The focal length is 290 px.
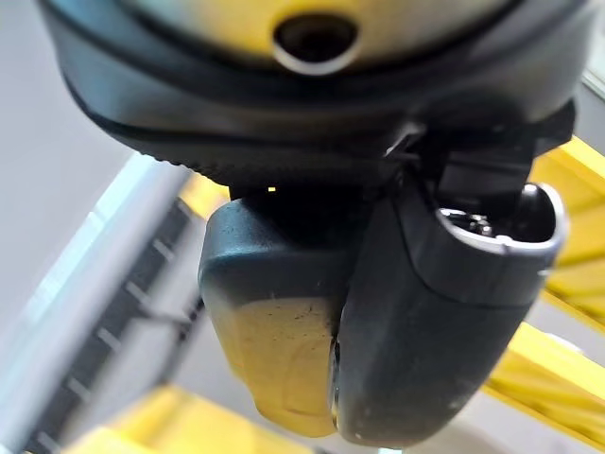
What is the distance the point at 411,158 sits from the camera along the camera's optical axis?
0.061 meters

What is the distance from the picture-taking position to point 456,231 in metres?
0.054

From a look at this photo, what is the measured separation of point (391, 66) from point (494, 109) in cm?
2.1

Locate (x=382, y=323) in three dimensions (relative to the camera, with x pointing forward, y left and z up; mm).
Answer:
(69, -17, -20)

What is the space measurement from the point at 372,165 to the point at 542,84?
1.28 inches

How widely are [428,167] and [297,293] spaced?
4.6 centimetres

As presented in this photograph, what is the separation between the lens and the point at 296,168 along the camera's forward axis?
0.216ft

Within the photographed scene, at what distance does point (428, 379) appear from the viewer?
7.3 centimetres

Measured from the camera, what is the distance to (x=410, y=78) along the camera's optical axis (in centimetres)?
5.0

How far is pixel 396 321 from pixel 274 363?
0.174ft

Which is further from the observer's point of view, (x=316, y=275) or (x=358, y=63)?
(x=316, y=275)

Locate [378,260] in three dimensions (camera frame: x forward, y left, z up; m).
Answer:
(0.068, -0.016, -0.005)

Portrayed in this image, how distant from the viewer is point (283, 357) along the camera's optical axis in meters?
0.097

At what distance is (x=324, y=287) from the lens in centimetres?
7.9

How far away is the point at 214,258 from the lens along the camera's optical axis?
78mm

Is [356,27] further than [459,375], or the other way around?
[459,375]

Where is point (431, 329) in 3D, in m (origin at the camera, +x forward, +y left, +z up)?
(0.064, -0.026, -0.020)

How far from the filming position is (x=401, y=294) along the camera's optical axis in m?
0.062

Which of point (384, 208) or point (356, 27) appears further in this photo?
point (384, 208)

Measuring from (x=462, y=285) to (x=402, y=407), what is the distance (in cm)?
4.6

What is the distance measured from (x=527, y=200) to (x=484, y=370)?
0.041 meters
